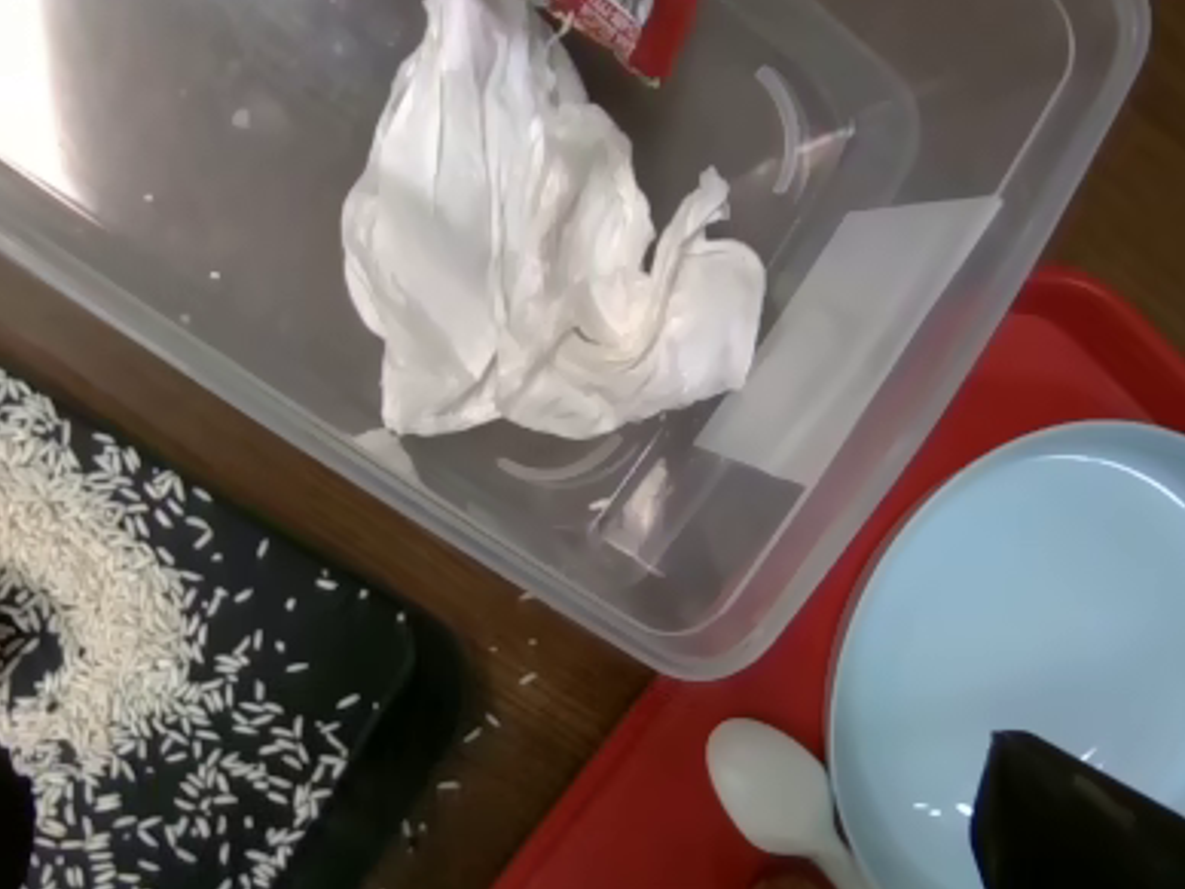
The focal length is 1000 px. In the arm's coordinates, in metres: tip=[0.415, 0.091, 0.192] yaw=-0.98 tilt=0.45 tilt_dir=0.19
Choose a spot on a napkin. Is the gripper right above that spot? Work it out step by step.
Napkin: pixel (548, 267)
Going straight down, the gripper lands at: (371, 517)
Gap right in the image ≈ 0.046 m
Gap up in the image ≈ 0.072 m
Image right, in the arm's axes = (cos(yaw), sin(yaw)) = (cos(-0.98), sin(-0.98)) = (0.557, -0.830)
Image up, in the arm's axes = (-sin(yaw), cos(yaw)) = (0.830, 0.557)
Move = gap right · image right + gap up · image up = 0.046 · (0.557, -0.830) + 0.072 · (0.830, 0.557) = (0.085, 0.002) m
Goal = tip + move = (0.415, 0.091) + (0.085, 0.002) = (0.500, 0.093) m
Distance to move = √(0.085² + 0.002²) = 0.085 m
Lined up (within 0.02 m)? 0.085 ≥ 0.02, so no
